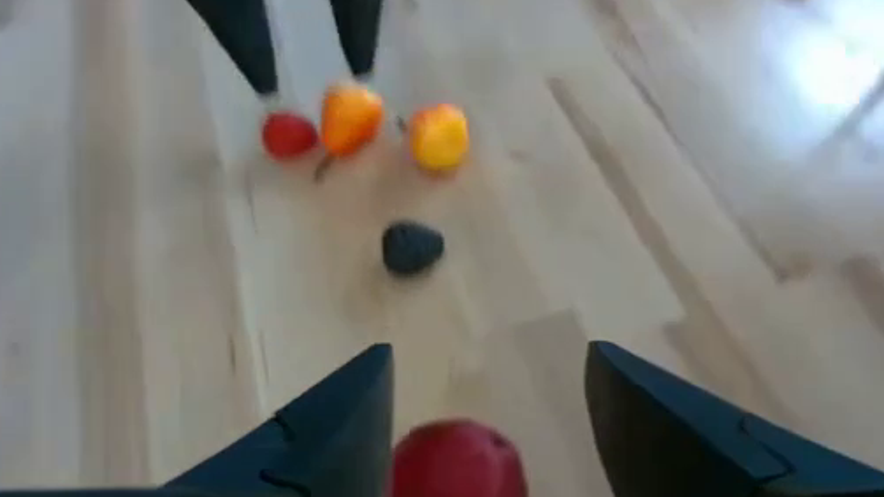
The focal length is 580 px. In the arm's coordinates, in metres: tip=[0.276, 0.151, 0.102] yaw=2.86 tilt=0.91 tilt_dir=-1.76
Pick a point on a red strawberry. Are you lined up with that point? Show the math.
Red strawberry: pixel (289, 136)
Going straight down, the gripper lands at: (513, 464)
Gap right in the picture ≈ -0.100 m
Gap up in the picture ≈ 0.163 m
Picture right, in the arm's axes = (cos(yaw), sin(yaw)) = (cos(2.86), sin(2.86)) = (-0.961, 0.278)
Picture up, in the arm's axes = (-sin(yaw), cos(yaw)) = (-0.278, -0.961)
Move = gap right * picture right + gap up * picture up = -0.100 * (-0.961, 0.278) + 0.163 * (-0.278, -0.961) = (0.051, -0.184) m
Goal = tip + move = (0.276, 0.151) + (0.051, -0.184) = (0.327, -0.033) m
Distance to move = sqrt(0.051^2 + (-0.184)^2) = 0.191 m
Lined up (within 0.02 m)? 0.191 >= 0.02, so no
